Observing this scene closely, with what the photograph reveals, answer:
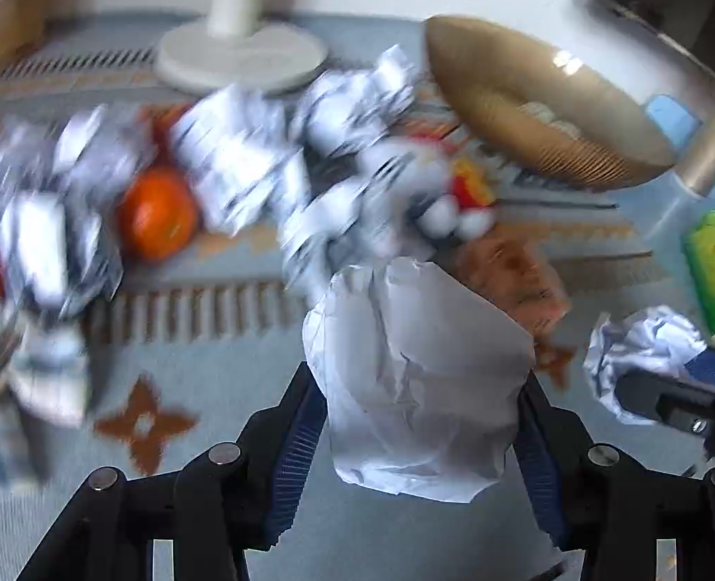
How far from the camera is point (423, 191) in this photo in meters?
0.239

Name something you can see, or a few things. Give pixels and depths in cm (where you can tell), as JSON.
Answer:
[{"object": "pencil holder", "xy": [3, 5]}, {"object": "crumpled white paper ball", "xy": [417, 383], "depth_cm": 9.7}]

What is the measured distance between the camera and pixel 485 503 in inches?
6.33

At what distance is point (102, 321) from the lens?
17.0 cm

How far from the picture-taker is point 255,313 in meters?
0.194

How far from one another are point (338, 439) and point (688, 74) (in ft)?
3.039

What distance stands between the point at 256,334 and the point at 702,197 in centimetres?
61.7

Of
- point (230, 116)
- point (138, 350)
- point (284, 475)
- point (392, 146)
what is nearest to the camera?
point (284, 475)

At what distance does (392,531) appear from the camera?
0.147 meters

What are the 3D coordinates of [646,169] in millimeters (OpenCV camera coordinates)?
(227, -94, 274)

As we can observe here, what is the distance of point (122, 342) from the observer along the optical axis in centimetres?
16.7

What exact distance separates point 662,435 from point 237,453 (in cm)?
23.9

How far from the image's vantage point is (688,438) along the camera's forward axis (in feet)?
0.651

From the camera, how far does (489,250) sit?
230 mm

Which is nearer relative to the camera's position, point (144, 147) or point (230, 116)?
point (144, 147)

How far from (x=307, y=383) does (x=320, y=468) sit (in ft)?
0.228

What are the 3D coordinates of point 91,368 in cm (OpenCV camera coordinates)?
(-11.4, 3.4, 15.5)

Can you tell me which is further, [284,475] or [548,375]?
[548,375]
